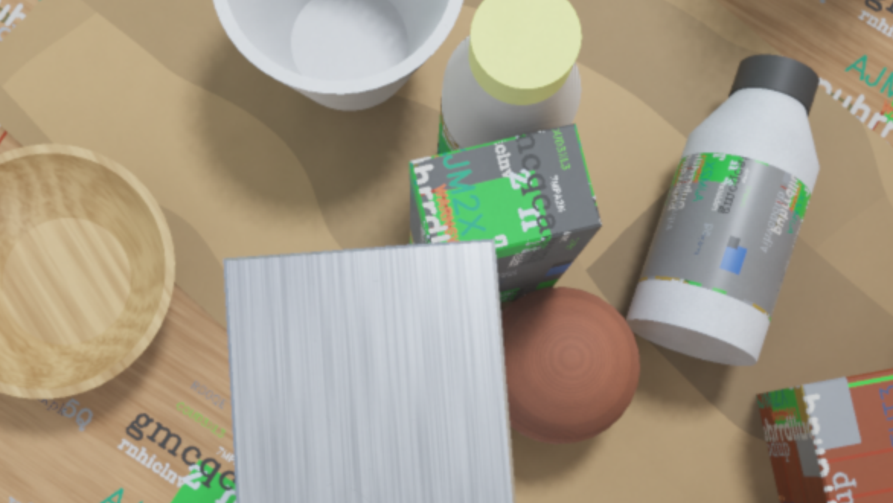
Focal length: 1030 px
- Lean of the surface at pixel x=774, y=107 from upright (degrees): 61
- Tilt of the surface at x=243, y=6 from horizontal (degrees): 76
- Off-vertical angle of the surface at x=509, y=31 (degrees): 90
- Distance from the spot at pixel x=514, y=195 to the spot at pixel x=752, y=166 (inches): 4.5
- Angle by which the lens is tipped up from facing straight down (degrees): 12
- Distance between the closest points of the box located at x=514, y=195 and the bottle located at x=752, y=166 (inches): 1.1
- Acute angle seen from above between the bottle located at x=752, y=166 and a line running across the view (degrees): 71
